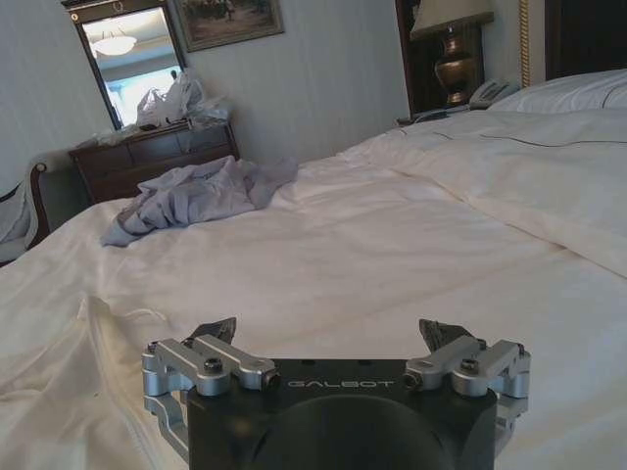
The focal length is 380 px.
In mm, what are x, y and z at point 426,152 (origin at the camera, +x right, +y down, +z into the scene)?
(266, -191, 859)

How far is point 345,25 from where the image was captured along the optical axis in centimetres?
313.1

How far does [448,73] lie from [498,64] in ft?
0.919

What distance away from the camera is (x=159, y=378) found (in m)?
0.156

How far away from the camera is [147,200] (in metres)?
0.981

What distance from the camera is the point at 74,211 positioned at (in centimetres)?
291.0

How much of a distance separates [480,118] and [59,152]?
2.696m

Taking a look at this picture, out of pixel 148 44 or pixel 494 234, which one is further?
pixel 148 44

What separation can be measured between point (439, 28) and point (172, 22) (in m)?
2.047

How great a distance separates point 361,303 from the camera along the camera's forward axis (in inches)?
16.42

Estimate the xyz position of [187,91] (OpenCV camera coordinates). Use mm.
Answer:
(-851, -1030, 2692)

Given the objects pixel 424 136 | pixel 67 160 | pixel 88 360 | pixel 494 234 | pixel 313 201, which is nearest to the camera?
pixel 88 360

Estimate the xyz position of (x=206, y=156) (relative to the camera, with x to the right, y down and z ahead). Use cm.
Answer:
(-75.0, -59.7, 281.5)

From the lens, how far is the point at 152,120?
280.8cm

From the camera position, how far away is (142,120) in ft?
9.255

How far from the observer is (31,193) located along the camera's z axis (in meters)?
2.482

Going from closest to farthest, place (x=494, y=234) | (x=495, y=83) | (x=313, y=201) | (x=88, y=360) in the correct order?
1. (x=88, y=360)
2. (x=494, y=234)
3. (x=313, y=201)
4. (x=495, y=83)

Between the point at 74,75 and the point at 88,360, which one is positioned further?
the point at 74,75

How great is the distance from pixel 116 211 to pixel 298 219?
0.836 metres

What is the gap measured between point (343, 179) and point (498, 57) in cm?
165.3

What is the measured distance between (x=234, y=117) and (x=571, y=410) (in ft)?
10.748

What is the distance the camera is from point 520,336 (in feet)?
1.006
